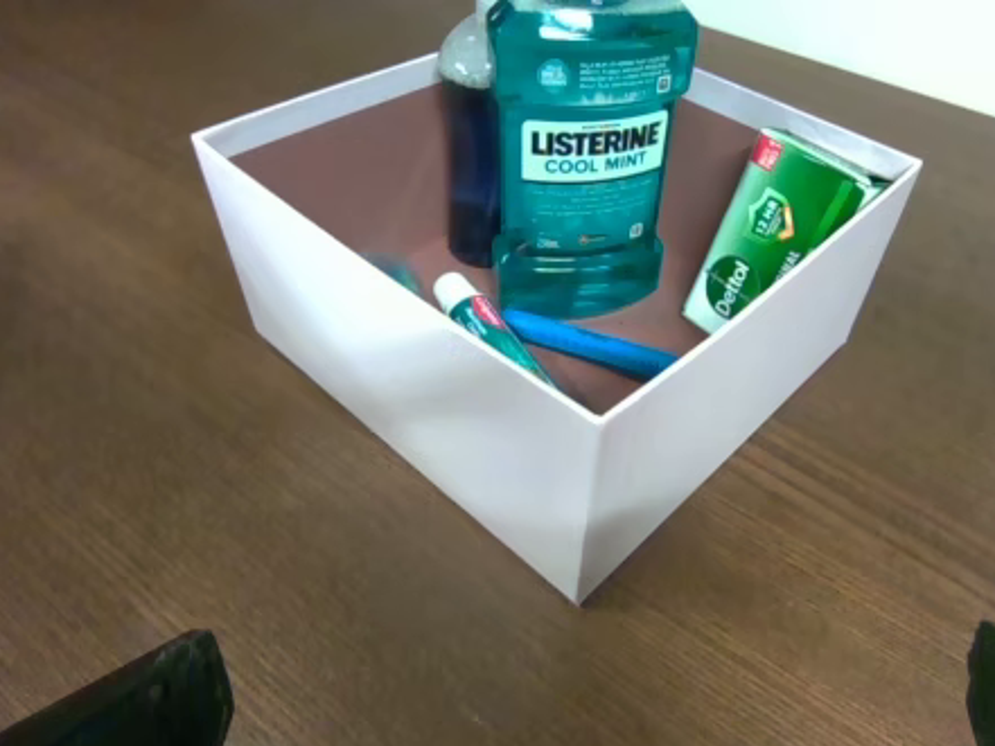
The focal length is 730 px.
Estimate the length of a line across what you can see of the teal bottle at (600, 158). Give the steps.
True span ~ 6.7 cm
Endpoints: (502, 158), (666, 158)
Apparent span = 666 - 502 = 164 px
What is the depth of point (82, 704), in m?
0.07
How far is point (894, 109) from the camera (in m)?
0.53
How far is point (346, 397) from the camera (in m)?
0.29
